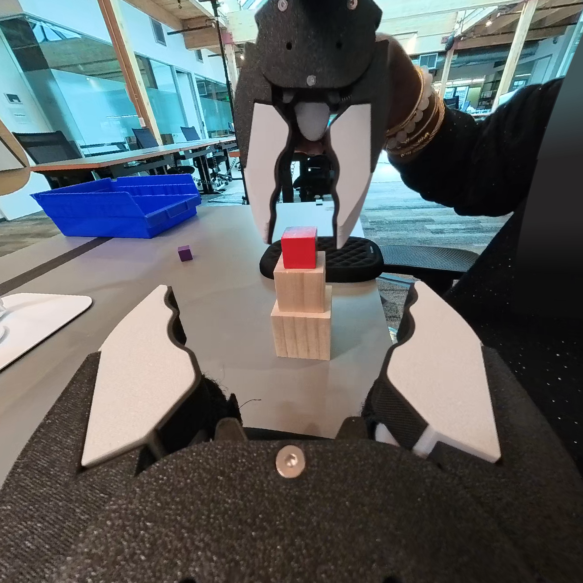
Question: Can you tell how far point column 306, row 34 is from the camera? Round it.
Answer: About 15 cm from the camera.

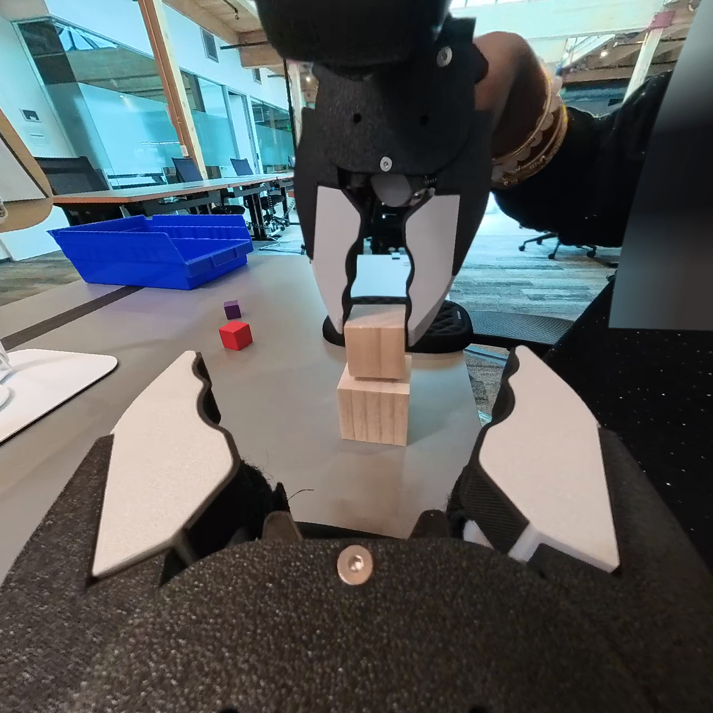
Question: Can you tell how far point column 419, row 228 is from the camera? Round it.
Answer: About 16 cm from the camera.

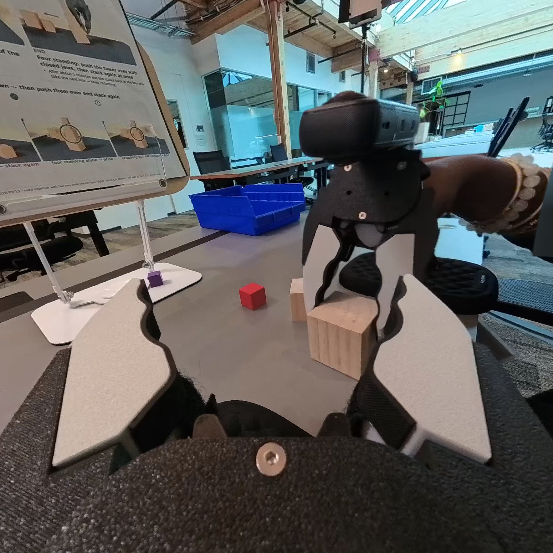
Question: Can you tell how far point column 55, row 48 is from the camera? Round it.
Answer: About 32 cm from the camera.

